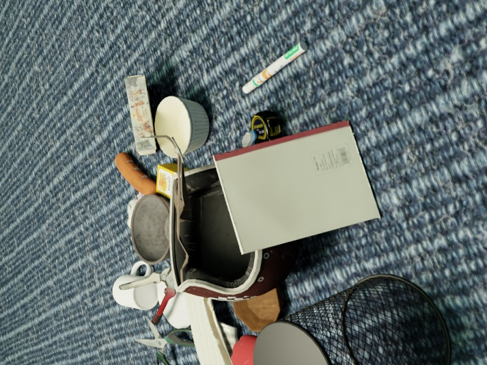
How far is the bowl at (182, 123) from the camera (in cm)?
120.0
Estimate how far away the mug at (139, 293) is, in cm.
144.2
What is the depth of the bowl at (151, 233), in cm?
130.6
